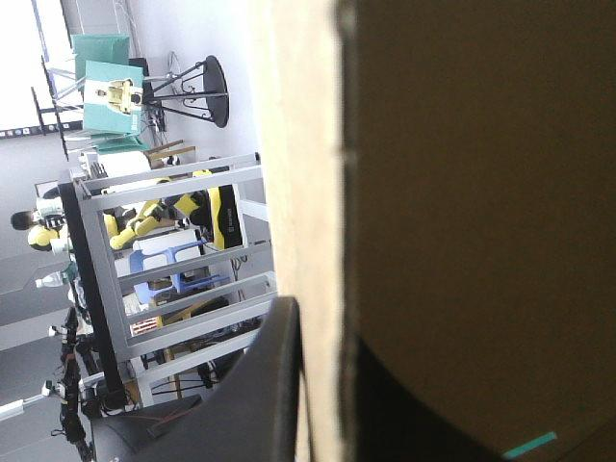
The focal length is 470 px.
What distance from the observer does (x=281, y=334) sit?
95 mm

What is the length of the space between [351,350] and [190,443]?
0.119 ft

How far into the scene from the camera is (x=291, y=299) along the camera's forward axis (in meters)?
0.112

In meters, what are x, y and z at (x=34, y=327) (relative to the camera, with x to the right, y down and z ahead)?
(-2.500, 1.119, 4.458)

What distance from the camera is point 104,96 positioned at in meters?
3.430

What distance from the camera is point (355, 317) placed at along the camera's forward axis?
0.098 metres

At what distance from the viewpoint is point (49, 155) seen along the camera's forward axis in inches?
174.87

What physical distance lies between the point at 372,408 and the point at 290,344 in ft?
0.084

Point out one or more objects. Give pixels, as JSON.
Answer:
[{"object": "board", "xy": [481, 192]}]

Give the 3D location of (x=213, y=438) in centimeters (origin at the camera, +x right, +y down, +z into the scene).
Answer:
(-1.2, 3.0, 6.3)

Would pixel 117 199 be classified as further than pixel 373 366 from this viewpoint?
Yes

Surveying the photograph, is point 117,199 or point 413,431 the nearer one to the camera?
point 413,431

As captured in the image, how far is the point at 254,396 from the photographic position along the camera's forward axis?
0.075 metres

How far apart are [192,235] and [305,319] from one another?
154.59 inches

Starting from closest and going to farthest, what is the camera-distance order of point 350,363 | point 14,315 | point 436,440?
point 436,440 < point 350,363 < point 14,315

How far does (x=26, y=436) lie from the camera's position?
297.6 centimetres

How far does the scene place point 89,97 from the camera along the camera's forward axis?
3396 millimetres
